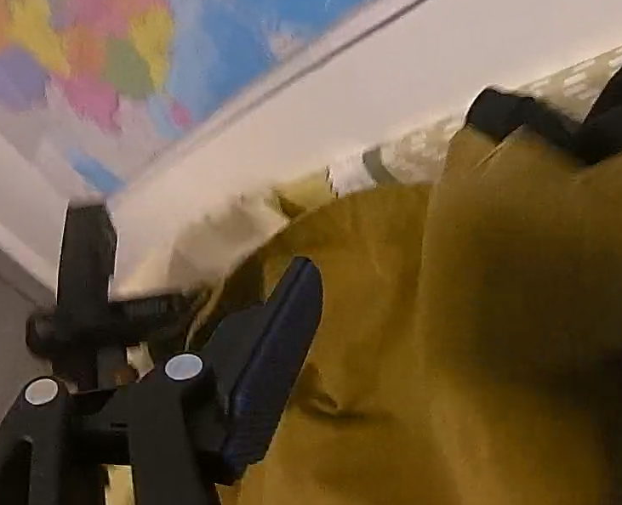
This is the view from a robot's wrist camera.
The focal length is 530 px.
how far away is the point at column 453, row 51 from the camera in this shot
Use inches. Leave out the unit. 13.9
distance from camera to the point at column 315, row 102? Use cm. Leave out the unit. 45.6
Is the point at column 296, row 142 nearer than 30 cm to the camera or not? no
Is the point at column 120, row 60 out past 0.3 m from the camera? yes
